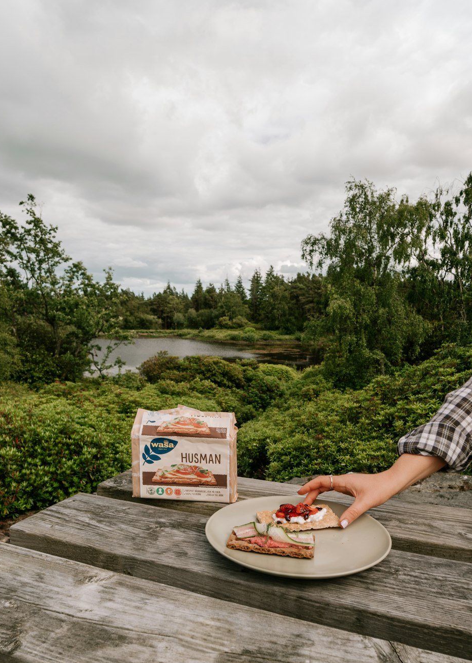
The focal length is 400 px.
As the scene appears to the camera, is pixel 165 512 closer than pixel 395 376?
Yes

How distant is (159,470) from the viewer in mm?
1506

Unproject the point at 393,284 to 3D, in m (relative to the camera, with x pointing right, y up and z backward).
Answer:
(4.56, 1.34, -11.67)

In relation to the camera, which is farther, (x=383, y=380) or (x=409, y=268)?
(x=409, y=268)

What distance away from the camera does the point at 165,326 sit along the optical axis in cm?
5778

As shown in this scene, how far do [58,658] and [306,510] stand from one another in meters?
0.80

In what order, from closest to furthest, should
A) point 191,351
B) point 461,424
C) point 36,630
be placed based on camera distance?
point 36,630 < point 461,424 < point 191,351

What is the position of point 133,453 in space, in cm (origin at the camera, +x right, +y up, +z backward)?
(-38, -45, -147)

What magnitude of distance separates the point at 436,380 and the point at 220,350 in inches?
934

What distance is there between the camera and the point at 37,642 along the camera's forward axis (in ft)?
2.67

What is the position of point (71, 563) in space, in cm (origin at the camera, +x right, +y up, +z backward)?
(-46, -64, -110)

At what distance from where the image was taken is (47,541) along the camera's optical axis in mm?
1256

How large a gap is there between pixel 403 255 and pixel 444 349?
12.7ft

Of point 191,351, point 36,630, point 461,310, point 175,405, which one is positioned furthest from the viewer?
point 191,351

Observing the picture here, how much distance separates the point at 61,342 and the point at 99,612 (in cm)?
1348

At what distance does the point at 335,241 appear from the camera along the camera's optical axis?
41.6ft

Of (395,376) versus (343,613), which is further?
(395,376)

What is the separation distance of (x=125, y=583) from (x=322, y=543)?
57 cm

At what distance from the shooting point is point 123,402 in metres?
8.42

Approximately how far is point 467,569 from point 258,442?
5.12m

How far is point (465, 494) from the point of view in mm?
2695

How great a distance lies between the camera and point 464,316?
1215 cm

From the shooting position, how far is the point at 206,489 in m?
1.49
